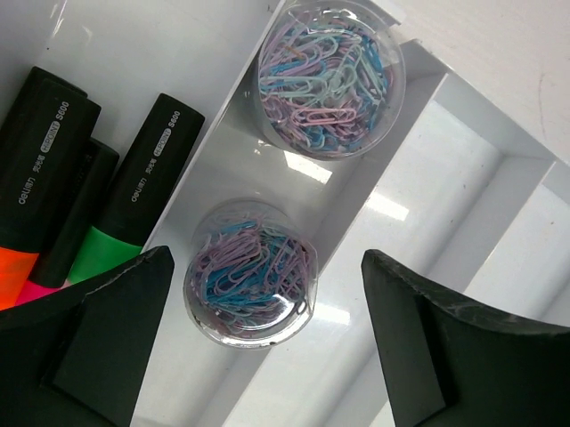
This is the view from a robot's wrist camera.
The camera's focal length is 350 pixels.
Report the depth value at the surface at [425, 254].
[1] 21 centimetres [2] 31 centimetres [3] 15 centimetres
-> [1]
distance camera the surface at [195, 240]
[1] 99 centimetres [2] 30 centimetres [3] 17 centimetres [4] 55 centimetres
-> [3]
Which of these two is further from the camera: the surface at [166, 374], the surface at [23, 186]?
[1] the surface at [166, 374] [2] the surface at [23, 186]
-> [1]
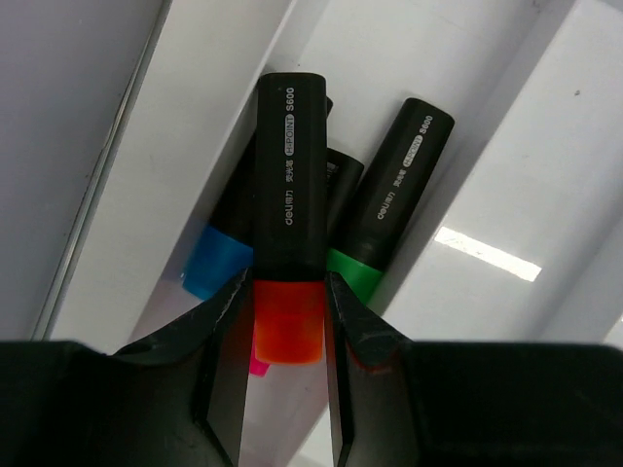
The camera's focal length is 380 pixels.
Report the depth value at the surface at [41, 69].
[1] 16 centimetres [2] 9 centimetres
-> [1]
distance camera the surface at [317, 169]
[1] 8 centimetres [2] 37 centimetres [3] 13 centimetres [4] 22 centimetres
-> [3]
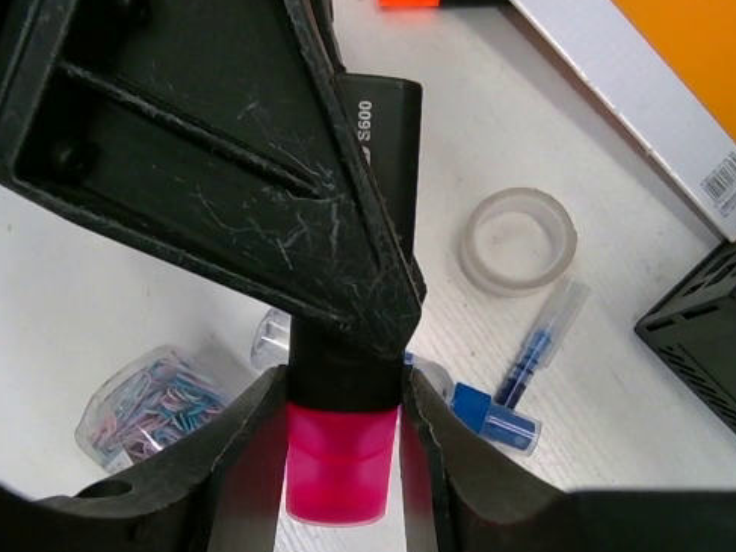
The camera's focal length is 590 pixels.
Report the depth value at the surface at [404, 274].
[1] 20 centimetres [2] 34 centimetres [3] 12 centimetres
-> [3]
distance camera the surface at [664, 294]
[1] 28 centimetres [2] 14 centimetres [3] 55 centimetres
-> [1]
